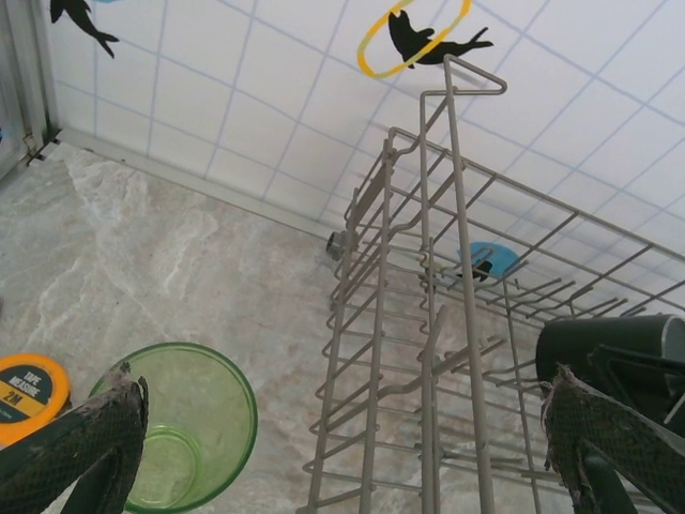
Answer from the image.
Input: How far away is the orange tape measure at (27, 391) from the hand's fingertips? Report lengths in meters.
Output: 0.299 m
